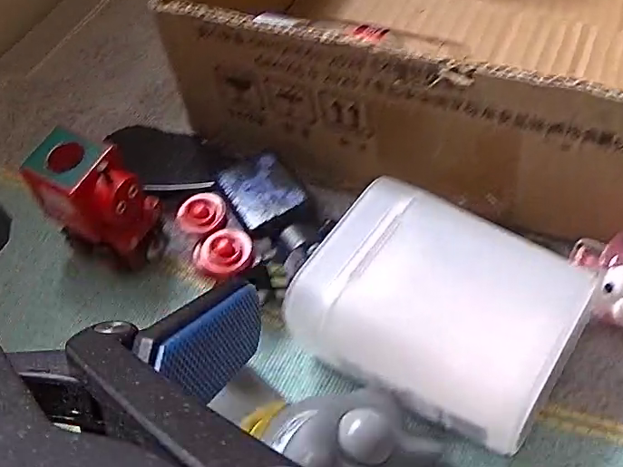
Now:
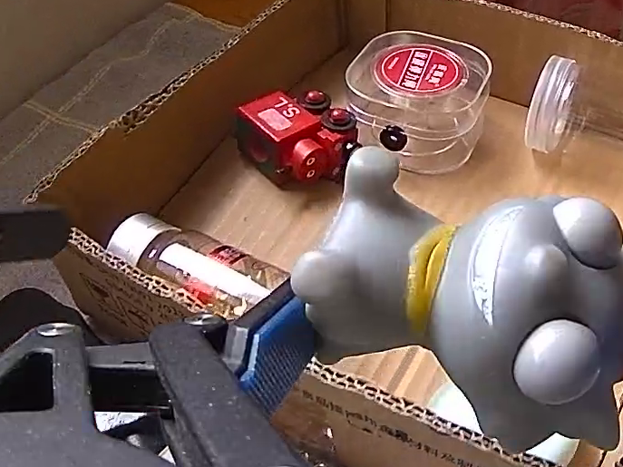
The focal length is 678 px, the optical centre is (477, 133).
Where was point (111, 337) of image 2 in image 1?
[234, 156]
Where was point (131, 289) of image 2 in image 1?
[292, 55]
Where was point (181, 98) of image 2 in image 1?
out of view
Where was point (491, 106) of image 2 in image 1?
out of view
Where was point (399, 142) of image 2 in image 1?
out of view
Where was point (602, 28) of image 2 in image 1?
out of view
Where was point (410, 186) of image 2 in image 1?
out of view
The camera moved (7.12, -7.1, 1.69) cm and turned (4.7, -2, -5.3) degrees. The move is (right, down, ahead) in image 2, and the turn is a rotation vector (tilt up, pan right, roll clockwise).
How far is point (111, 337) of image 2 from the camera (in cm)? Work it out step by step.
Same point in image 1: (234, 156)
Lens distortion: too large to triangulate
Depth by eye ≈ 27.3 cm
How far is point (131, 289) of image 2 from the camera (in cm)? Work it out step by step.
Same point in image 1: (292, 55)
Lens distortion: too large to triangulate
Depth by eye ≈ 22.2 cm
